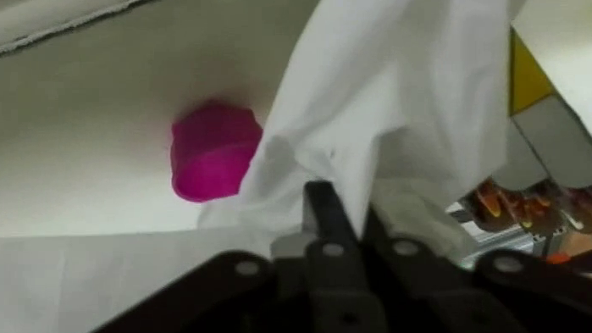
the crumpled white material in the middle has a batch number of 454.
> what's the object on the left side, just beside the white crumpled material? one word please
cup
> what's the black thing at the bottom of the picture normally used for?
gripping and picking things up
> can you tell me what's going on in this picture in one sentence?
a black gripper is at a crumpled white sheet of cloth or paper, with a bright pink cup on a pale surface to the left and some colourful printed material at the right.
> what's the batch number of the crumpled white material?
its batch number is 454.
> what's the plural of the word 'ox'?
oxen
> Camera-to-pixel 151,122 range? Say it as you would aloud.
Thirteen inches.
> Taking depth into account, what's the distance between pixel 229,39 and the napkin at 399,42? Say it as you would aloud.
Six inches.
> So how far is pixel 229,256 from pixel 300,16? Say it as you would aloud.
Seven inches.
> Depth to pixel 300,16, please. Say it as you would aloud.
Eleven inches.
